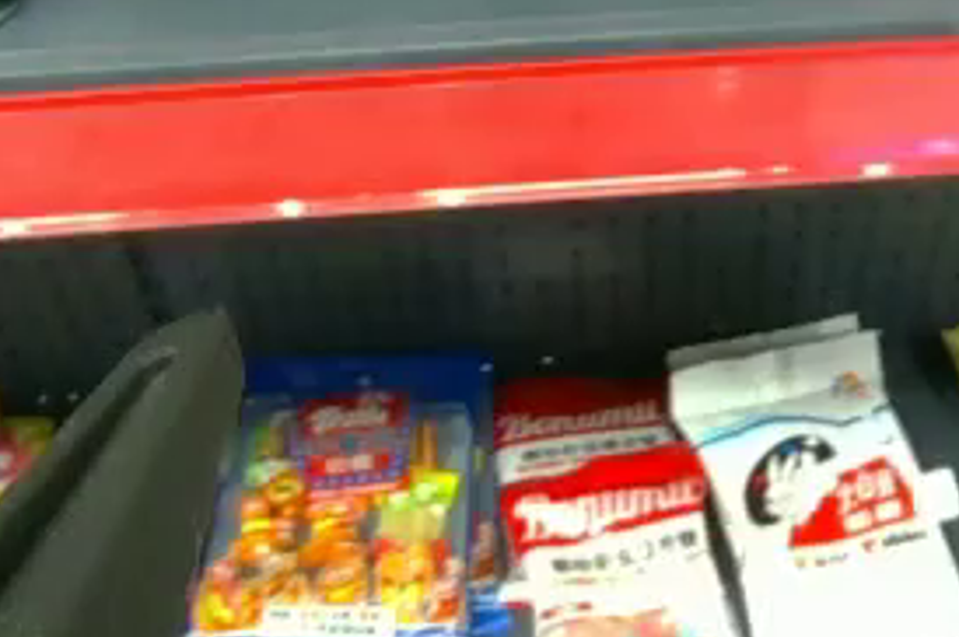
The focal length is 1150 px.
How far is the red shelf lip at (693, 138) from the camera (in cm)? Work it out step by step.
Real size ≈ 3.9 cm
Edges: (688, 55), (697, 191)
Size in pixels = √((697 − 688)² + (191 − 55)²) = 136 px
Distance from the camera = focal length × real size / size in pixels = 1150 × 3.9 / 136 = 33.0 cm
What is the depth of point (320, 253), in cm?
74.8
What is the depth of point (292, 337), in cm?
79.4
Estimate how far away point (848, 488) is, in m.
0.69
